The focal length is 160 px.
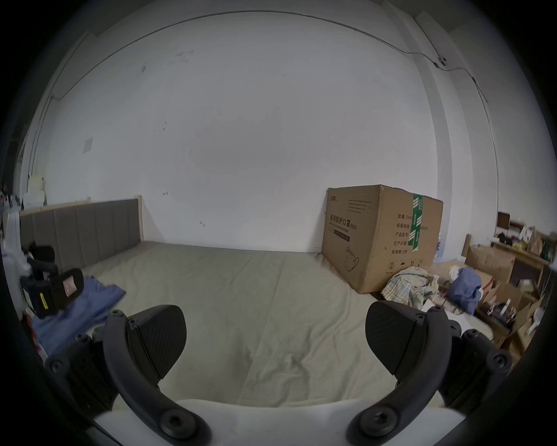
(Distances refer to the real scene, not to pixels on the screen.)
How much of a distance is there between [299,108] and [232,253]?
115.5cm

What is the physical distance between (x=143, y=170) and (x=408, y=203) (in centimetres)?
179.9

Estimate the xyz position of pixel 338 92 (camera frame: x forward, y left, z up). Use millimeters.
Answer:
(1010, -486, 1071)

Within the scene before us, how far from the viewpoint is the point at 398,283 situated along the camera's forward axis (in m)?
0.555

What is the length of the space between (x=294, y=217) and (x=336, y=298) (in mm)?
682

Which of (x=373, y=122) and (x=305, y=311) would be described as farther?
(x=373, y=122)

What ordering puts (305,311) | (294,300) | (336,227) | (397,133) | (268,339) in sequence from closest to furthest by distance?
(268,339) < (305,311) < (294,300) < (336,227) < (397,133)

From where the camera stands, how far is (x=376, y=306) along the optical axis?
81mm

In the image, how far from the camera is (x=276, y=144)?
108.2 centimetres

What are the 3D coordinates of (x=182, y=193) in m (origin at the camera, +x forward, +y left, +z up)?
(1.092, 0.722, 0.223)

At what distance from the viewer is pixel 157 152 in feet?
3.322

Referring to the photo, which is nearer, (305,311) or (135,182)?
(305,311)

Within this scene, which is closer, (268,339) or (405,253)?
(268,339)

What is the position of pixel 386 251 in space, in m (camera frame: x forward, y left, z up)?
(0.625, -0.478, -0.123)

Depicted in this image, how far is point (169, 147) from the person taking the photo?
1017 millimetres

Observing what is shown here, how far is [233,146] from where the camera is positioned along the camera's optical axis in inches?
41.87

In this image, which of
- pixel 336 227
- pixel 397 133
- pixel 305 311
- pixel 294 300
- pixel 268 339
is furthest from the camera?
pixel 397 133

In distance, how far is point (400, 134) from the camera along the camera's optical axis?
1089mm

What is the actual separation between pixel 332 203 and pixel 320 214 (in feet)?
0.453

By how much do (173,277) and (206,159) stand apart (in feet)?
2.710

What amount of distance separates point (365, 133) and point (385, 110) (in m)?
0.381

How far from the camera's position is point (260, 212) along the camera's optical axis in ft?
3.806

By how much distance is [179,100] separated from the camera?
0.944 m
